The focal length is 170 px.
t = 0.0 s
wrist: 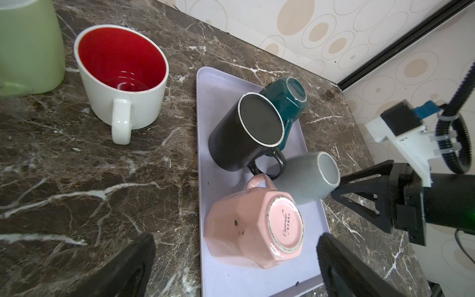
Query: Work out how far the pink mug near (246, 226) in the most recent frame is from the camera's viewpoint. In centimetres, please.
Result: 15.7
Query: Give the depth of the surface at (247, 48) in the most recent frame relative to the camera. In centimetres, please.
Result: 45.9
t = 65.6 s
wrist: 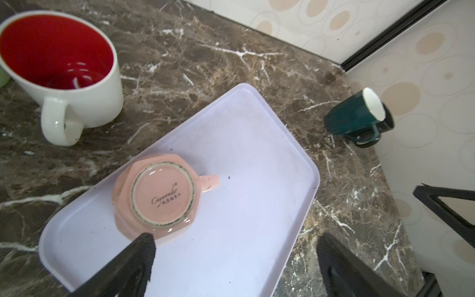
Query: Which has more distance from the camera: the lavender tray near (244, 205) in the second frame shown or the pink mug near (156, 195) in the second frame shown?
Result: lavender tray
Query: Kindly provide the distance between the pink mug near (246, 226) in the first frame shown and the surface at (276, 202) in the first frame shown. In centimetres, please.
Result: 3.6
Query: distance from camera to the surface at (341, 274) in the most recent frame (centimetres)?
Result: 7.5
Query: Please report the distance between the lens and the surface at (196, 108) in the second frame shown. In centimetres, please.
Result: 29.8
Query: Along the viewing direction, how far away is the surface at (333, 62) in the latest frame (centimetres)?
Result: 66.8
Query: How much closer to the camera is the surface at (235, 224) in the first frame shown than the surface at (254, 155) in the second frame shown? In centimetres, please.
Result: 15.6
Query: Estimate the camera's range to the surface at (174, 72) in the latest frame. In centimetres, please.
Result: 29.9
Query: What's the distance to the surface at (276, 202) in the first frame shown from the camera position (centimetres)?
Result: 16.4
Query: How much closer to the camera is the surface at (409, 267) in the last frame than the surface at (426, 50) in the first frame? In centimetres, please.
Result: 10.2
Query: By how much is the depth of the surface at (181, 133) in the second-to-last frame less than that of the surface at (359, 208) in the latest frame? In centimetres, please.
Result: 16.7
